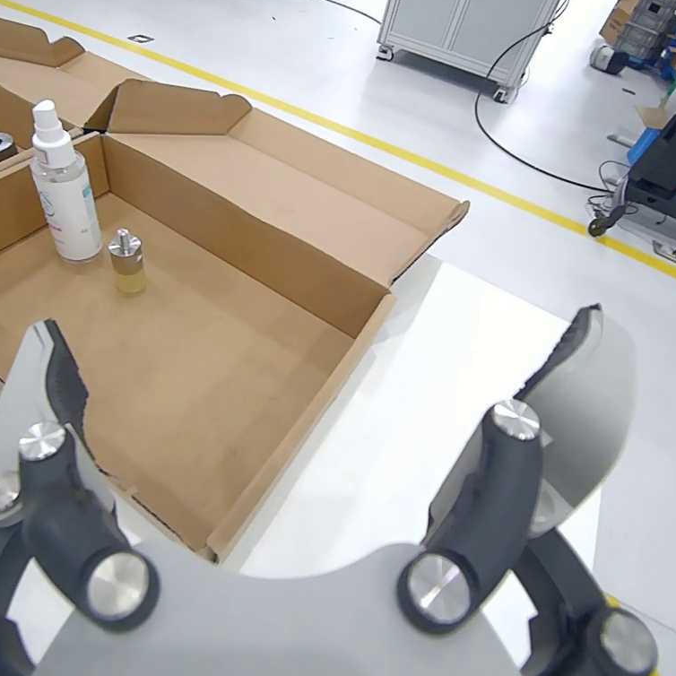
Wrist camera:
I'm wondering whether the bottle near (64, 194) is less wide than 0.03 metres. no
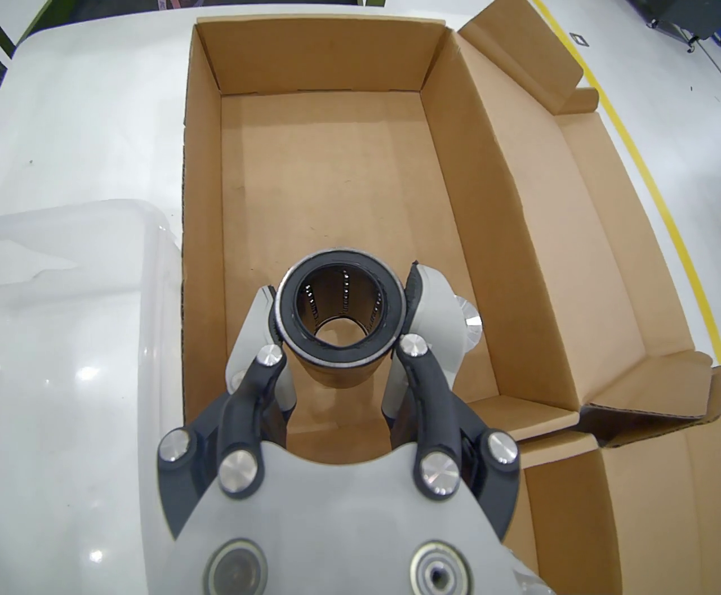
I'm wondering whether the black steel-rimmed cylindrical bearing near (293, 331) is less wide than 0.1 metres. yes
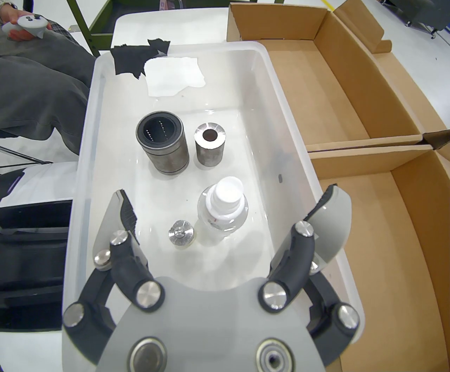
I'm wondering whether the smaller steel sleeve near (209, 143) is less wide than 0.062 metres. yes
